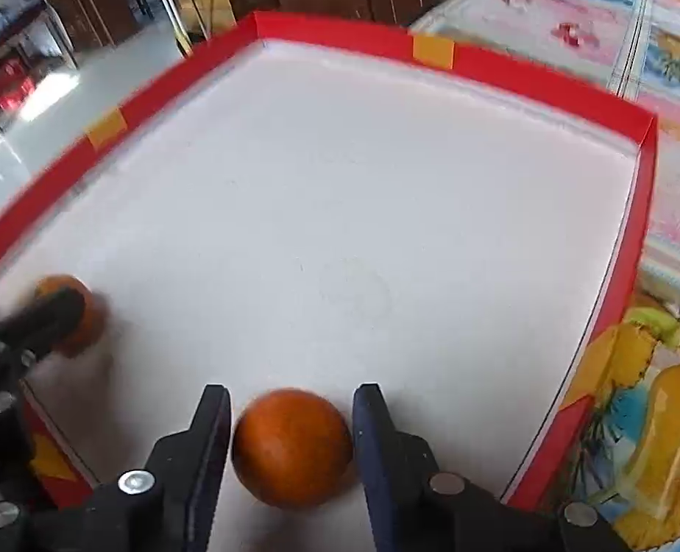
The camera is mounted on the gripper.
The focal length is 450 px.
* **Euclidean distance the surface at column 201, row 26 to the surface at column 74, row 452:** 2231mm
* **sensor-to-surface at column 201, row 26 distance:** 1883mm
* **the surface at column 74, row 452 camera depth:** 138mm
* **depth of the surface at column 248, row 470:** 104mm
* **the surface at column 505, row 149-to-surface at column 639, row 41 depth gap:** 70mm
* **depth at the surface at column 79, row 397:** 151mm
